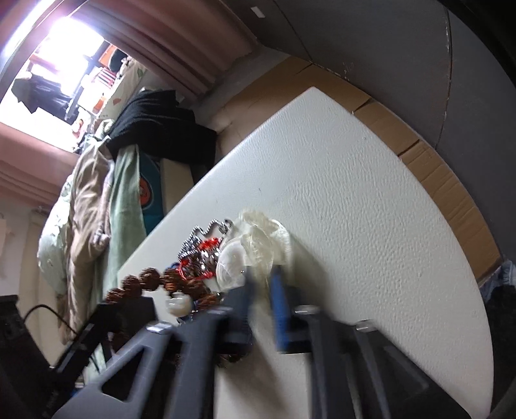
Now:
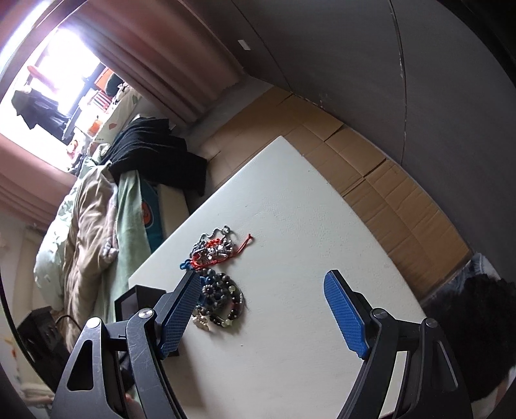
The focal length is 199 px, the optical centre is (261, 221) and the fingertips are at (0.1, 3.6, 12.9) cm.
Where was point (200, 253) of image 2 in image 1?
[190, 258]
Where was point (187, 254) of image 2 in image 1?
[176, 254]
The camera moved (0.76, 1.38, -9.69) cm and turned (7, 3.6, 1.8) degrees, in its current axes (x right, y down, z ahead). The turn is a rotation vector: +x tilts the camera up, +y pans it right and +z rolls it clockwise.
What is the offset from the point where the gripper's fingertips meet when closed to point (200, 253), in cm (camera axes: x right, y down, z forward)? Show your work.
Same point in image 1: (190, 258)
Lens distortion: small
Corrected for the turn = (190, 258) rotated by (-7, -3.6, -1.8) degrees = (175, 288)
Shift in y = 288 - 253 = 35 px
Pixels from centre = 288 - 221 = 67 px
Depth = (focal length × move down - pixels from centre × move ahead) / shift = (199 × 1.38 - 67 × (-9.69)) / 35 = (274.62 - (-649.23)) / 35 = 923.85 / 35 = 26.4 cm
Right of the camera ≈ -8.4 cm
Down from the camera ≈ 4.4 cm
From the fingertips = (right, down, depth) - fingertips = (-8.4, 4.4, 26.4) - (0.1, 3.6, 12.9) = (-8.5, 0.8, 13.5) cm
Would closing now pinch that exact spot? no
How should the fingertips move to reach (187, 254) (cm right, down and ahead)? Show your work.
Same point in image 1: (176, 254)
Lens distortion: small
Corrected for the turn = (176, 254) rotated by (-7, -3.6, -1.8) degrees = (160, 284)
Shift in y = 284 - 254 = 30 px
Pixels from centre = 284 - 221 = 63 px
Depth = (focal length × move down - pixels from centre × move ahead) / shift = (199 × 1.38 - 63 × (-9.69)) / 30 = (274.62 - (-610.47)) / 30 = 885.09 / 30 = 29.5 cm
Right of the camera ≈ -11.5 cm
Down from the camera ≈ 5.1 cm
From the fingertips = (right, down, depth) - fingertips = (-11.5, 5.1, 29.5) - (0.1, 3.6, 12.9) = (-11.6, 1.5, 16.6) cm
Would closing now pinch that exact spot? no
